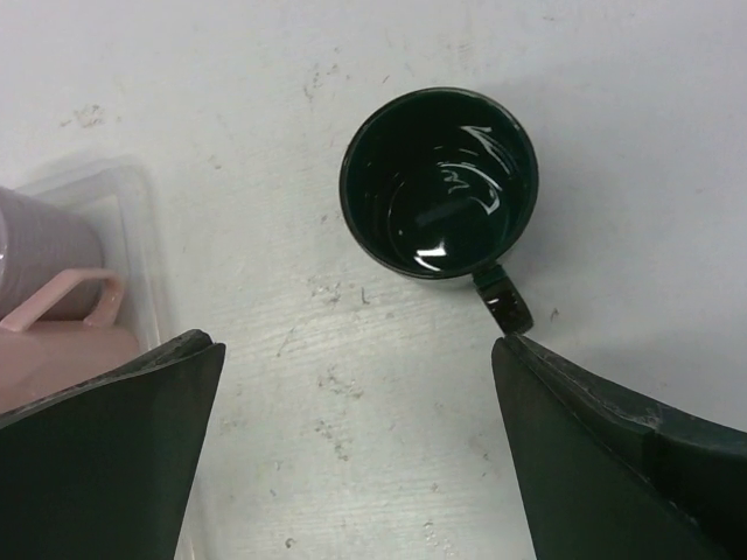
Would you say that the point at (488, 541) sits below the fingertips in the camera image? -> Yes.
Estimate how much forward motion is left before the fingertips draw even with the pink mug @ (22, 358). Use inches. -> 2.1 inches.
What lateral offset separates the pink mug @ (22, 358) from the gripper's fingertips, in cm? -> Left by 17.2 centimetres.
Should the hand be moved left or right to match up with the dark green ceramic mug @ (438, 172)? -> Right.
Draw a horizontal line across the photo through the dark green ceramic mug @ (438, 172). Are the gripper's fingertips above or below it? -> Below.
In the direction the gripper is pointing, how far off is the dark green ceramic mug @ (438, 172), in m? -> 0.162 metres.
